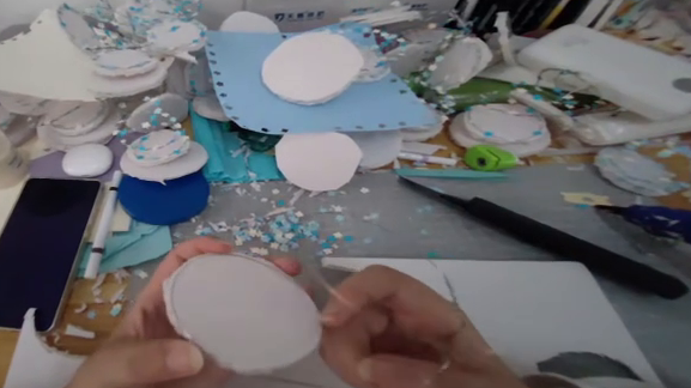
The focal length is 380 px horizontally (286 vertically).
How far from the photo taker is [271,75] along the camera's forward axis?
0.323 metres

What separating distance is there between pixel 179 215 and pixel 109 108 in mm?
165

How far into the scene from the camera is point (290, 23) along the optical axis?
42.6 cm

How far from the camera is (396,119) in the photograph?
1.171ft

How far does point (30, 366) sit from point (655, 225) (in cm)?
46.8

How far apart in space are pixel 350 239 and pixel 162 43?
291 mm

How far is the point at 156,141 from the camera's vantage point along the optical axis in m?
0.327

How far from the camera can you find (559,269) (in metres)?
0.361

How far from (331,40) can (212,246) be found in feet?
0.835

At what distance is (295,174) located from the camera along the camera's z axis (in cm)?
34.6

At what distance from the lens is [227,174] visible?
349mm

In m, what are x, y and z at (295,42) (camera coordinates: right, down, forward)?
(-0.041, -0.176, 0.324)

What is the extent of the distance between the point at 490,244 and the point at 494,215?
0.036m

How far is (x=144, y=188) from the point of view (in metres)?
0.310

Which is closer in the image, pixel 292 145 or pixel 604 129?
pixel 292 145

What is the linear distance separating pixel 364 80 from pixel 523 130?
0.159 metres

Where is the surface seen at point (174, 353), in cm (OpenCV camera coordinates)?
(-6.5, 8.3, 14.3)

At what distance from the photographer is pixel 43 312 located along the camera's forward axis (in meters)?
0.237

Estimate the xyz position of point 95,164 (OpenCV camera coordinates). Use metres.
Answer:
(-0.229, -0.035, 0.306)
